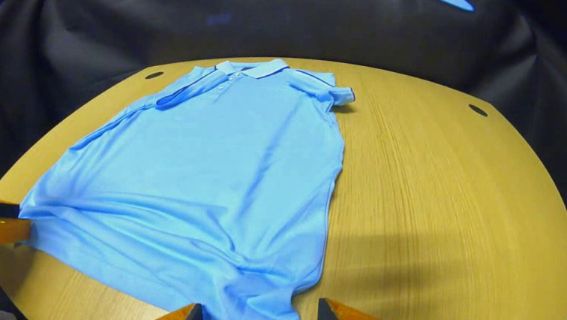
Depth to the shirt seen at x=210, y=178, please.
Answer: 207mm
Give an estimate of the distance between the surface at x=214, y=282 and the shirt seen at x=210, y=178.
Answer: 108mm
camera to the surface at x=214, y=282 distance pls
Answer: 126mm
